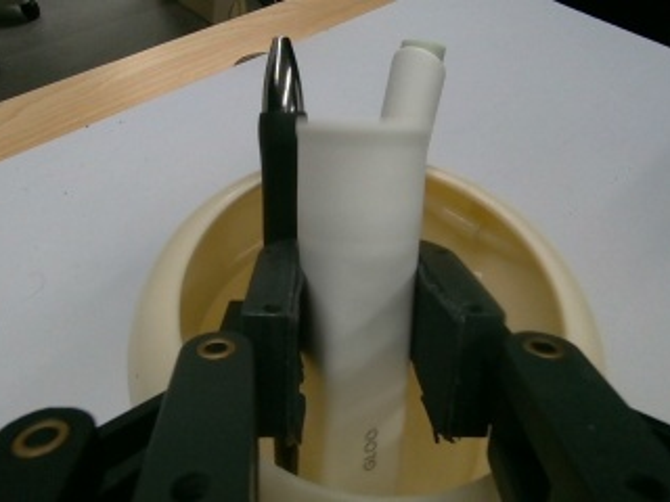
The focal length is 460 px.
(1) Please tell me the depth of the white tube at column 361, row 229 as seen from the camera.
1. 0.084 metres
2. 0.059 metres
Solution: 1. 0.084 metres
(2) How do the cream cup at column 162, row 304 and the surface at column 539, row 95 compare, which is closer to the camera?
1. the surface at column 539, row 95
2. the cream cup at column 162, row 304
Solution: 2. the cream cup at column 162, row 304
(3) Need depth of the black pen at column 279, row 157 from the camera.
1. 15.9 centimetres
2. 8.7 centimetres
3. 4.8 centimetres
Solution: 2. 8.7 centimetres
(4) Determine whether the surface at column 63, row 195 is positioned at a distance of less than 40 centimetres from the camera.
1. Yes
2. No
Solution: 1. Yes
